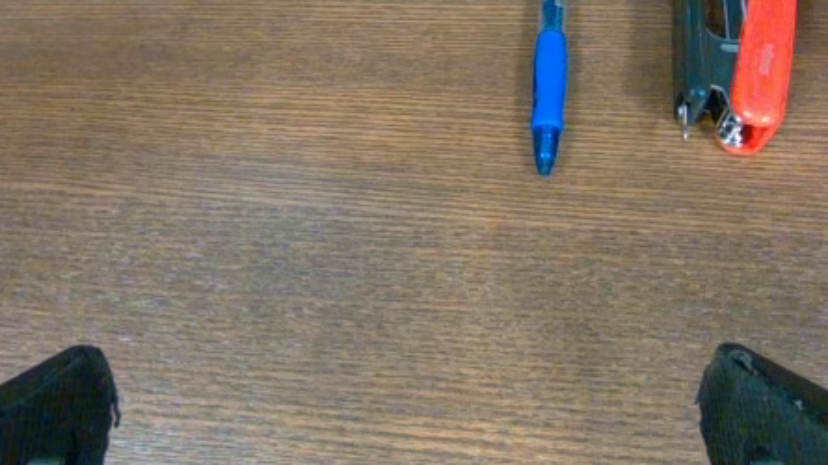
- tcp to the pen seen at column 547, row 49 along the approach axis, how far
- 5.6 in
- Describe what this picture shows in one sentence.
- A wooden-looking surface holds a blue pen and a red and dark-coloured handheld tool near the top, with two dark gripper fingers visible at the bottom corners.
- Vertical offset of the pen seen at column 547, row 49 w.r.t. gripper axis, gripper frame.
- up 0.5 in
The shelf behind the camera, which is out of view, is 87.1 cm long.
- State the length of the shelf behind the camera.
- The shelf is 87.1 cm long.
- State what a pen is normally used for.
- A pen is normally used for writing or drawing with ink.
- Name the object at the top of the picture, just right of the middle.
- It is a blue pen.
